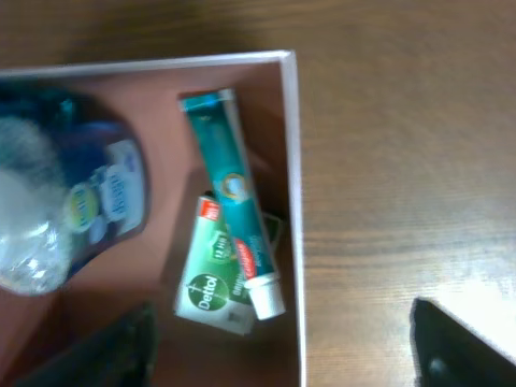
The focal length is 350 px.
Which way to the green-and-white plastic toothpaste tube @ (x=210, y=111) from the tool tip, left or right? left
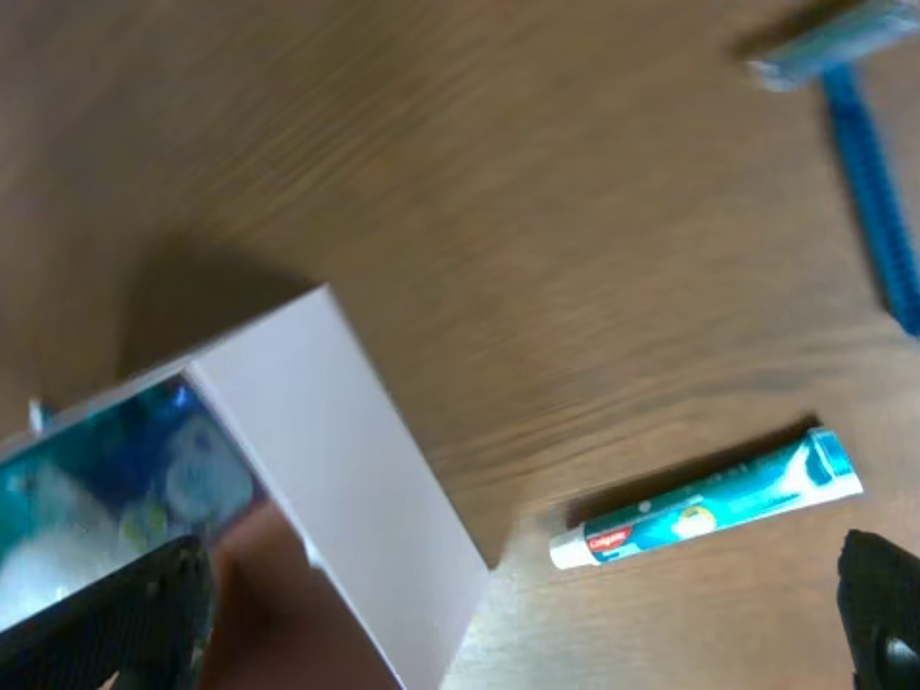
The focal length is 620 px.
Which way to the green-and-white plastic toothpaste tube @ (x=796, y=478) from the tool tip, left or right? right
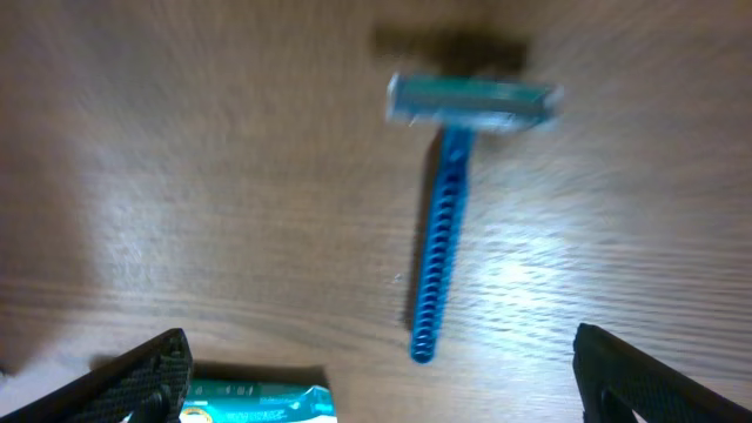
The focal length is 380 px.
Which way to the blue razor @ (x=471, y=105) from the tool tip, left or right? right
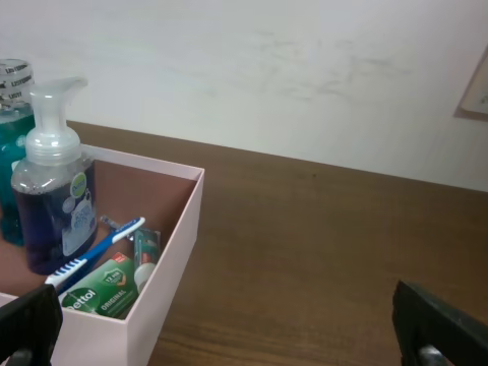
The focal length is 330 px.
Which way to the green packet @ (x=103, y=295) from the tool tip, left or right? left
